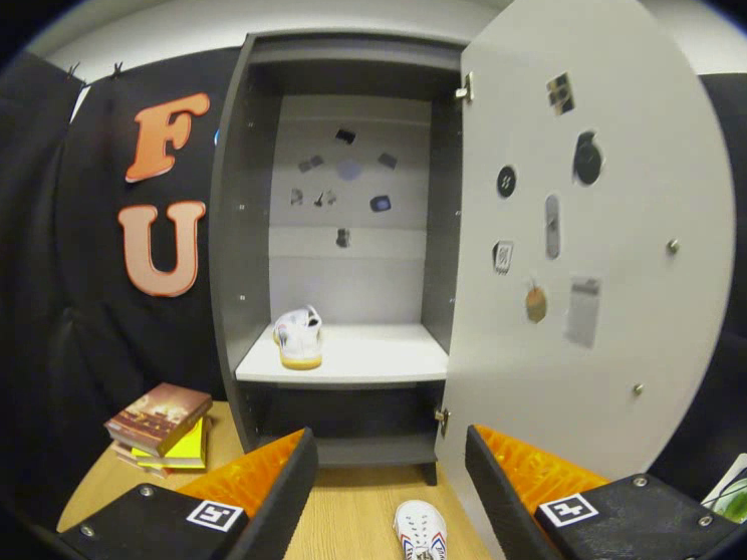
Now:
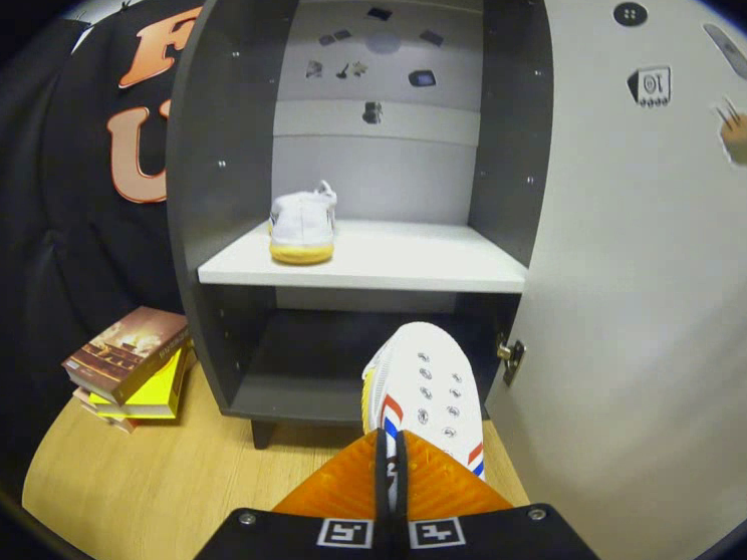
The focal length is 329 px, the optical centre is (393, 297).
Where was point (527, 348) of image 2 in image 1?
[450, 414]
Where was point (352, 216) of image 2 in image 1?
[333, 321]
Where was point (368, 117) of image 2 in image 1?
[341, 242]
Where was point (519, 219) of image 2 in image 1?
[448, 325]
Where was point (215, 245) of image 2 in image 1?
[241, 350]
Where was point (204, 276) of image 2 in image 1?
[239, 375]
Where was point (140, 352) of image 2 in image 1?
[172, 419]
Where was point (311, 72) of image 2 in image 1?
[294, 200]
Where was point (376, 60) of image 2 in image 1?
[344, 187]
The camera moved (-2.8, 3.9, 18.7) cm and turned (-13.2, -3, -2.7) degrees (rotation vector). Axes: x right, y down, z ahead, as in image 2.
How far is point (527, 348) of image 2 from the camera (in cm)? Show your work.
Same point in image 1: (450, 414)
Lens distortion: too large to triangulate
Depth by eye ≈ 31.1 cm
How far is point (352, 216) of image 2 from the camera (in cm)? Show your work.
Same point in image 1: (333, 321)
Lens distortion: too large to triangulate
Depth by eye ≈ 53.0 cm
